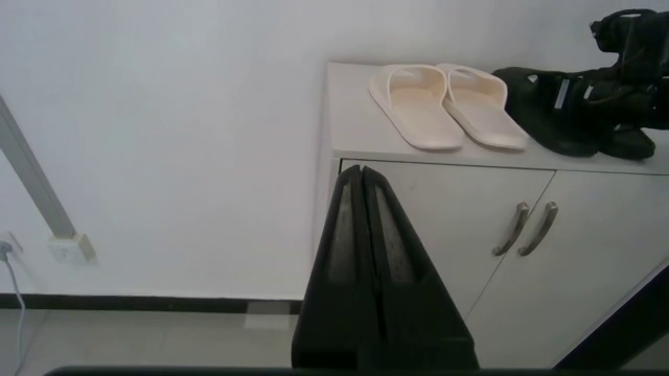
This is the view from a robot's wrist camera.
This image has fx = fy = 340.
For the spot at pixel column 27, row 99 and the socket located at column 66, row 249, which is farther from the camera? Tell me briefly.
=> Farther: the socket located at column 66, row 249
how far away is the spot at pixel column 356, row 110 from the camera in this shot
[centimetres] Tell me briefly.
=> It's about 37.6 cm away.
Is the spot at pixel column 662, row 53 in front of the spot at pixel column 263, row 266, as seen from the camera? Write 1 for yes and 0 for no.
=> 1
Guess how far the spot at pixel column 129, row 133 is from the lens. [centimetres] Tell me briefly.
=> Depth: 56.1 cm.
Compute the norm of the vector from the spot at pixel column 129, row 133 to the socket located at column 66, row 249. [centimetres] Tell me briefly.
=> Around 31.5 cm, point to point.
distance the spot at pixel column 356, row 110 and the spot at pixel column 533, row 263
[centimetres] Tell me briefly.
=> My estimate is 30.1 cm.
